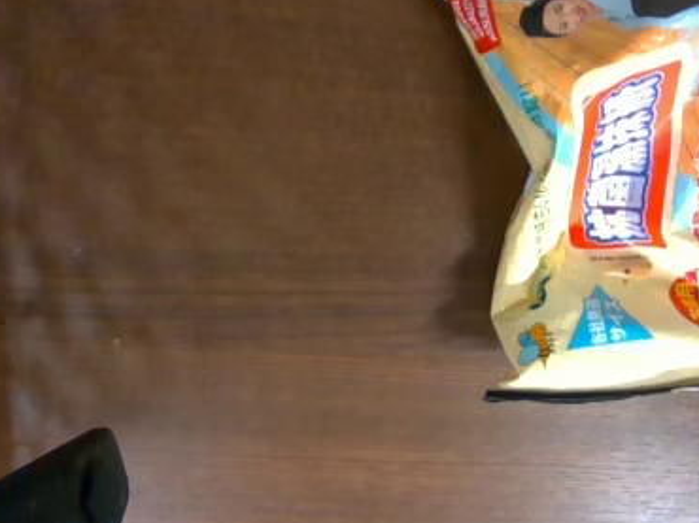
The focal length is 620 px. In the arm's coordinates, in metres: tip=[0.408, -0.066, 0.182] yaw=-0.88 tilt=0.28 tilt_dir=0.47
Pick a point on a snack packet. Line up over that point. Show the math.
Snack packet: pixel (611, 12)
Going straight down, the gripper lands at: (404, 239)
Gap right in the image ≈ 0.075 m
Gap up in the image ≈ 0.094 m
Image right, in the arm's axes = (cos(yaw), sin(yaw)) = (cos(-0.88), sin(-0.88)) = (0.637, -0.771)
Image up, in the arm's axes = (-sin(yaw), cos(yaw)) = (0.771, 0.637)
Move = gap right × image right + gap up × image up = 0.075 × (0.637, -0.771) + 0.094 × (0.771, 0.637) = (0.120, 0.002) m
Goal = tip + move = (0.408, -0.066) + (0.120, 0.002) = (0.528, -0.064) m
Distance to move = √(0.120² + 0.002²) = 0.120 m
Lined up before moving (within 0.02 m)? 0.120 ≥ 0.02, so no
